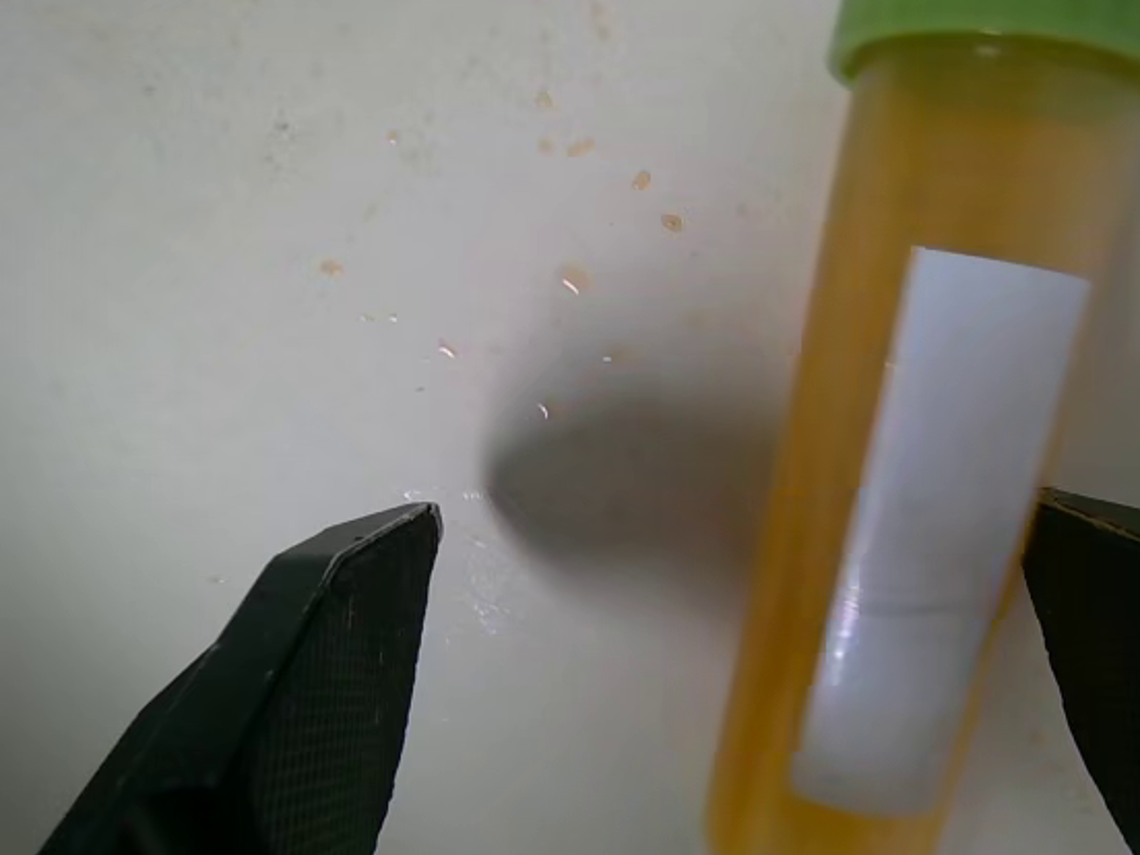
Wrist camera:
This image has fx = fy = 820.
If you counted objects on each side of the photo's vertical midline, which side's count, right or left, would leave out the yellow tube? left
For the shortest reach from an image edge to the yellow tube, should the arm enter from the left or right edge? right
